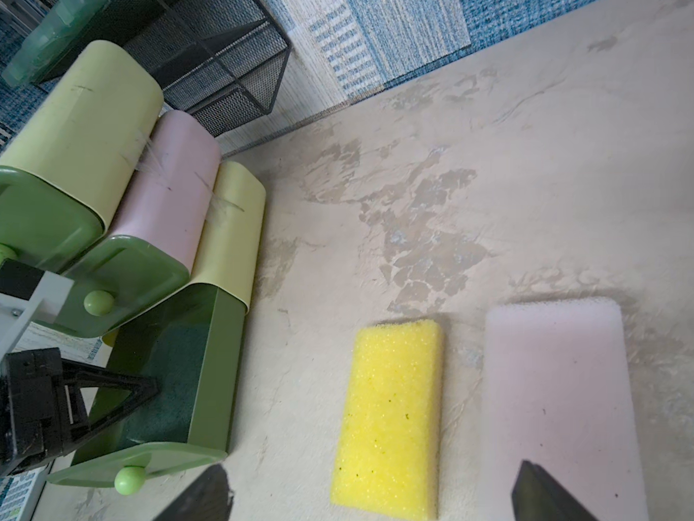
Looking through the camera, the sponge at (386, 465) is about 21.7 cm away.
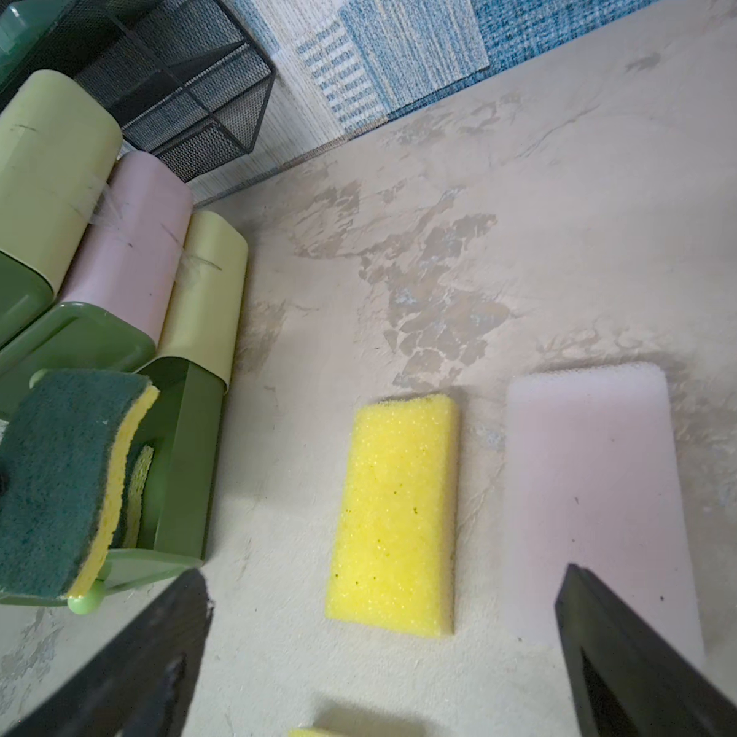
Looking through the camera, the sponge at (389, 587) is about 21.5 cm away.
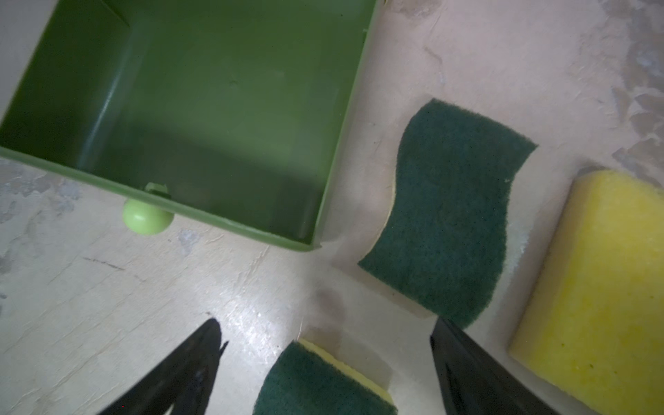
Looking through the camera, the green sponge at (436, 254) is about 13.0 cm away.
